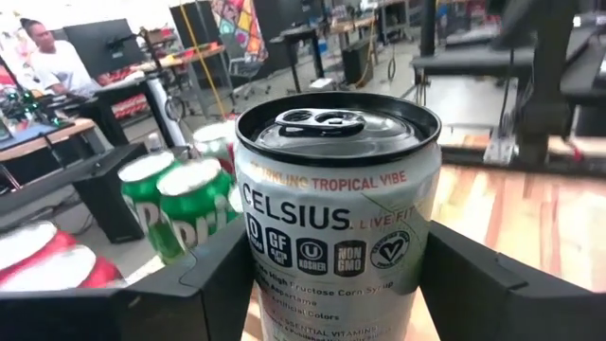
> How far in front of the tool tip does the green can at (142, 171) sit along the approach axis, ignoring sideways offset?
about 17.9 cm
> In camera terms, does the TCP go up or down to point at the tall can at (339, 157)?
up
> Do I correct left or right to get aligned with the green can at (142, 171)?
left
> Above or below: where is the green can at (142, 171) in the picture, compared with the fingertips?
above
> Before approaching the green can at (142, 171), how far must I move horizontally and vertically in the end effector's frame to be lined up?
left: 16.8 cm, then down: 4.4 cm
